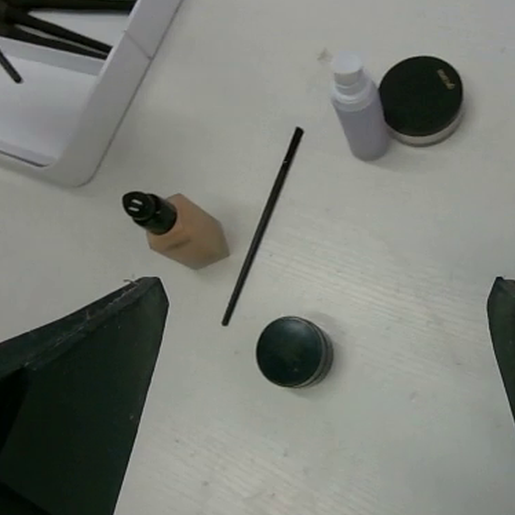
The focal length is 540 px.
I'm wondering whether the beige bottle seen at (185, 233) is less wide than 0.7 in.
no
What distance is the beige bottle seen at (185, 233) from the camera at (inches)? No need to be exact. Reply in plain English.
Maybe 14 in.
